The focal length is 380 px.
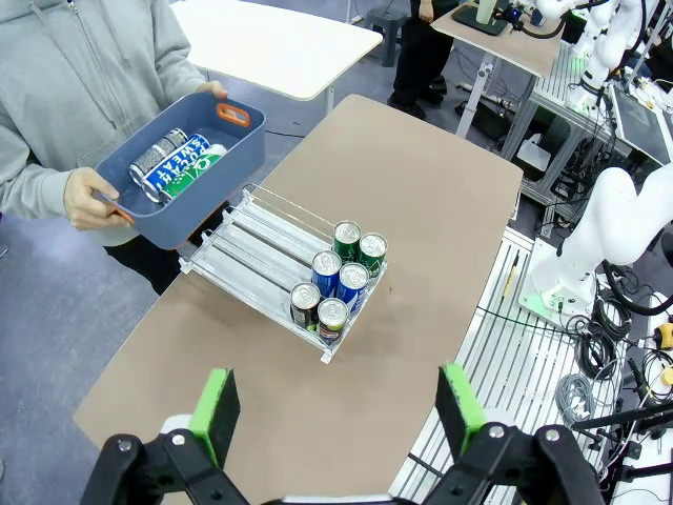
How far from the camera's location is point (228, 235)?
2.733ft

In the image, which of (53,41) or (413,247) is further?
(413,247)

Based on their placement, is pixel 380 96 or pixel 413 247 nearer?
pixel 413 247

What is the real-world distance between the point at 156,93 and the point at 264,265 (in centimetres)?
45.0

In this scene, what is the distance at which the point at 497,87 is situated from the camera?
2.792 meters

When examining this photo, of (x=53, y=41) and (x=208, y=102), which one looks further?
(x=208, y=102)

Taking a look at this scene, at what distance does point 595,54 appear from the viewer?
3.970ft

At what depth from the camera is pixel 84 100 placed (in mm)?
544

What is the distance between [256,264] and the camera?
2.630ft

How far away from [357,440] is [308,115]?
7.038ft

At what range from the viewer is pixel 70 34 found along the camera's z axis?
466 millimetres

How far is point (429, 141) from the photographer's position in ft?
3.426

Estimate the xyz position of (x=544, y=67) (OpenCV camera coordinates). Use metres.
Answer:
(0.941, -0.856, 1.402)

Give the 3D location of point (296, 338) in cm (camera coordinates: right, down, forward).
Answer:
(-8.3, 16.3, 73.2)

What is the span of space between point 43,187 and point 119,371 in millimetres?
392

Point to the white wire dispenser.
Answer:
(251, 243)

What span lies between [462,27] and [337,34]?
0.641 metres

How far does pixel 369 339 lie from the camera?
0.741 m
